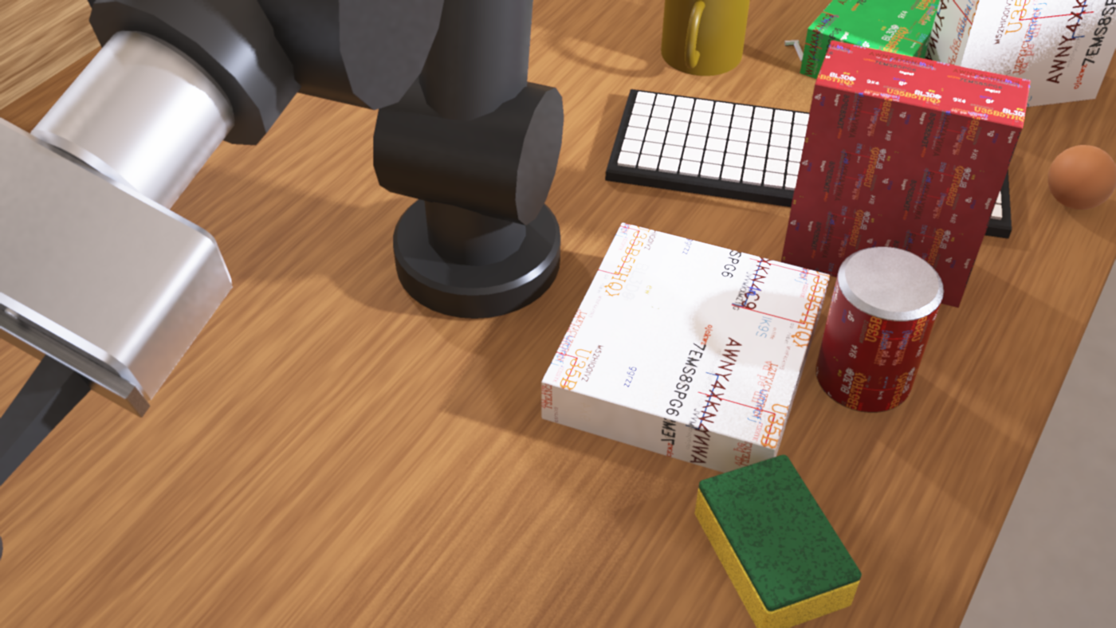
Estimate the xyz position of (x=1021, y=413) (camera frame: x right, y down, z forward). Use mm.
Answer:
(352, 75, 908)

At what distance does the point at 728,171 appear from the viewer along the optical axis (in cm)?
107.8

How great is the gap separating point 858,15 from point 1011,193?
0.795 ft

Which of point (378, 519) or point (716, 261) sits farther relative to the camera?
point (716, 261)

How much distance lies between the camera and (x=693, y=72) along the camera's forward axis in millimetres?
1207

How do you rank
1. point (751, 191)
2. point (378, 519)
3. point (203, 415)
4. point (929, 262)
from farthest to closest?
point (751, 191)
point (929, 262)
point (203, 415)
point (378, 519)

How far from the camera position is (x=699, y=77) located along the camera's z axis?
3.958 ft

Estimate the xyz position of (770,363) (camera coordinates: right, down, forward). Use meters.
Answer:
(0.157, 0.037, 0.883)

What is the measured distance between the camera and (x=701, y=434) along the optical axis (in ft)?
2.78

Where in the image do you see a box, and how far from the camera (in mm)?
(902, 161), 904 mm

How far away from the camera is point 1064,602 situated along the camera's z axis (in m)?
1.78

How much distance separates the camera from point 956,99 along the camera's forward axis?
0.87 m

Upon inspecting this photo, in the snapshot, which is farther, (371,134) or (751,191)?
(371,134)

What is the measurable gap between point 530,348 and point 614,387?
0.11 metres

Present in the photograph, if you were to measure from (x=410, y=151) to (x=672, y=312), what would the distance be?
23.3 centimetres

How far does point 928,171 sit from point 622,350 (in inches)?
10.57

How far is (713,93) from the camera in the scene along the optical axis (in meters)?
1.19

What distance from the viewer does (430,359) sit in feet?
3.10
